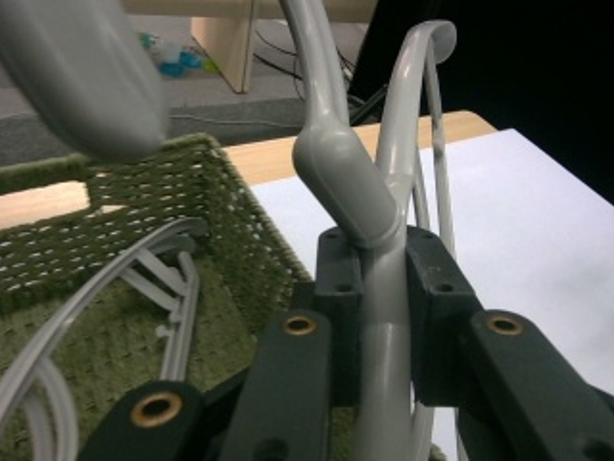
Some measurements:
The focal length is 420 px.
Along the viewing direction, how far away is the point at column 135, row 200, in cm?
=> 33.3
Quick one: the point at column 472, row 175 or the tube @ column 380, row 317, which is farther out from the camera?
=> point at column 472, row 175
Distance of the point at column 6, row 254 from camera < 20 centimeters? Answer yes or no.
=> no
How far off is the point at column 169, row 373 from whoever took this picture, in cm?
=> 30.5
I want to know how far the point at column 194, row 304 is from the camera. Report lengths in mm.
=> 345
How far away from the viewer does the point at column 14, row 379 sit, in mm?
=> 233
